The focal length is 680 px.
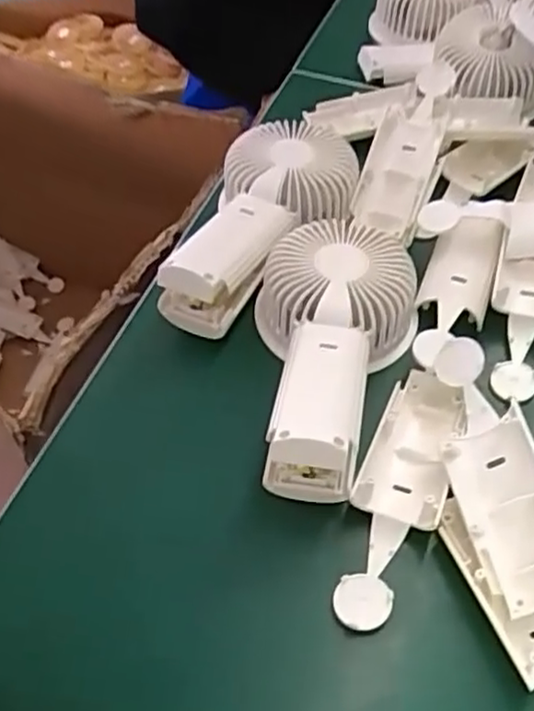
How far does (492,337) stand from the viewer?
0.384 m

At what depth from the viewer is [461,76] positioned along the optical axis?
0.492 meters

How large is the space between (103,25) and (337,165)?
4.318 ft

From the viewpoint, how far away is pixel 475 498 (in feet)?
0.969

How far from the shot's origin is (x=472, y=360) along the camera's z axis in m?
0.323

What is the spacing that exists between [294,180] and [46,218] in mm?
656

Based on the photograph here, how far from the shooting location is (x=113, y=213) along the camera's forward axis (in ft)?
2.913

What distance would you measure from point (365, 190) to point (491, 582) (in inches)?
9.89

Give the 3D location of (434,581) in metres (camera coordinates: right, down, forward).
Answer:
(0.074, 0.100, 0.289)

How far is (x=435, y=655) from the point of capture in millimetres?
265

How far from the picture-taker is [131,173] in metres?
0.796

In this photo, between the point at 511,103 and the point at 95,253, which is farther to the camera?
the point at 95,253

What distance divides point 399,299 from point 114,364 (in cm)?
15.6

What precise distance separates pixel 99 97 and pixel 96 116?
3.1cm

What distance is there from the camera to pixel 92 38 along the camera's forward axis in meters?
1.603

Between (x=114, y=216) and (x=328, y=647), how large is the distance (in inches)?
28.17

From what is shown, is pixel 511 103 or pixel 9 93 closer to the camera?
pixel 511 103

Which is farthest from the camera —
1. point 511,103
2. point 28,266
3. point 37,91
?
point 28,266

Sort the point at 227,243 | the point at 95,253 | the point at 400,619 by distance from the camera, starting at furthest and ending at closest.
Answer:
the point at 95,253 → the point at 227,243 → the point at 400,619

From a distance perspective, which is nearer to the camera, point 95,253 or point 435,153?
point 435,153

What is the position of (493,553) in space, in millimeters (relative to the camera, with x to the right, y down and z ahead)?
(98, 85, 281)

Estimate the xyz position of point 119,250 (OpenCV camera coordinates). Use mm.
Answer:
(-194, -135, 955)

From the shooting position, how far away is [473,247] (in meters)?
0.398
